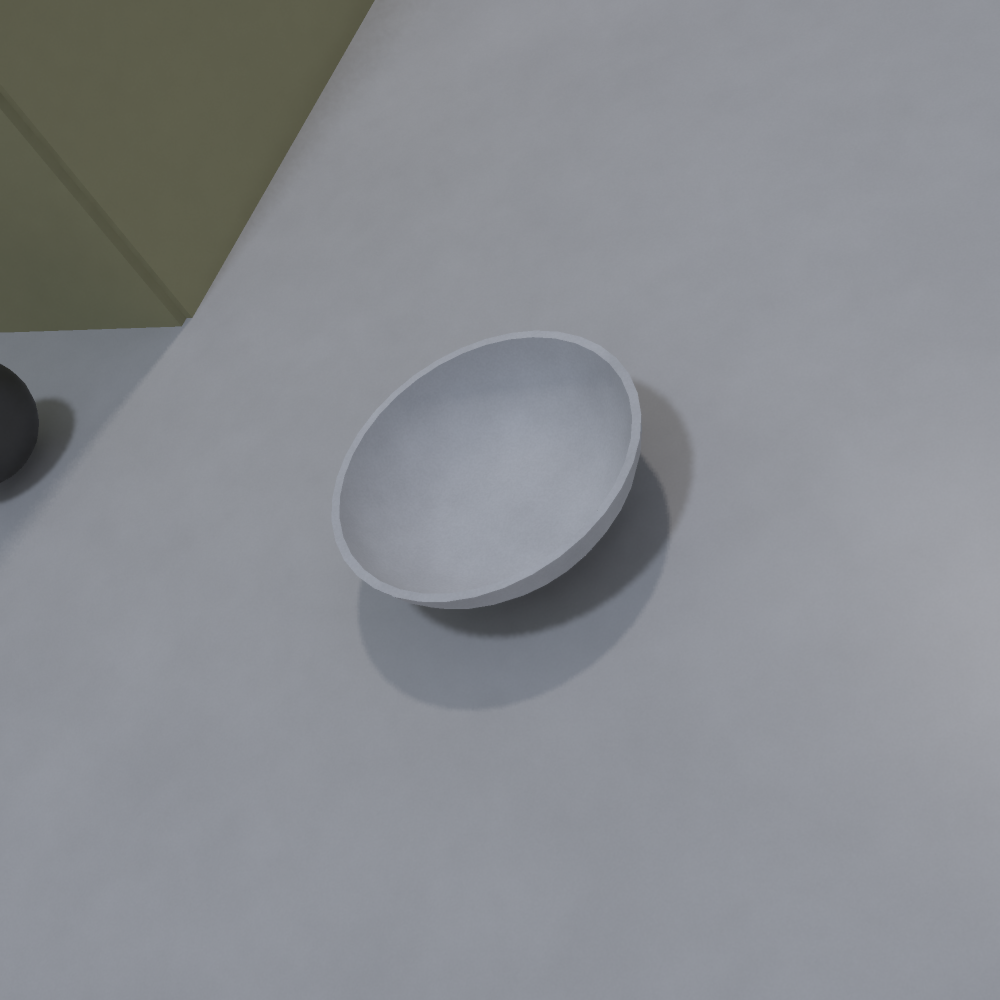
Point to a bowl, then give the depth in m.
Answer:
(489, 471), 0.516 m

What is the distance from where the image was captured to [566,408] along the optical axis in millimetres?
509

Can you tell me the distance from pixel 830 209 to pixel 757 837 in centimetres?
24.0

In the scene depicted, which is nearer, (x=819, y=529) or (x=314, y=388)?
(x=819, y=529)

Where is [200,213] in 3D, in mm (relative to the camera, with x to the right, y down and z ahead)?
(-133, -127, 659)

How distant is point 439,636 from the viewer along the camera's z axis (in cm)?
48.6

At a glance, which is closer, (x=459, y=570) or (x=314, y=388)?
(x=459, y=570)

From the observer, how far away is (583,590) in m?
0.472

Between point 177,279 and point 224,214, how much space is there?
4.4cm

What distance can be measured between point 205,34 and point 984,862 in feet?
1.589

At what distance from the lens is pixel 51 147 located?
1.927 feet

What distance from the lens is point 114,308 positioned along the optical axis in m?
0.664

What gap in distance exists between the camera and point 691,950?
385mm

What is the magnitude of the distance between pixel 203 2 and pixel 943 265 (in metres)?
0.353

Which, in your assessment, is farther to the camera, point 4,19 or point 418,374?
point 4,19

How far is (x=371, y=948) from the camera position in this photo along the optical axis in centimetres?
42.6

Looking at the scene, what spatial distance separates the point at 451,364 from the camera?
1.699 ft

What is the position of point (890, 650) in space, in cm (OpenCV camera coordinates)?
(10.9, 4.2, 41.4)
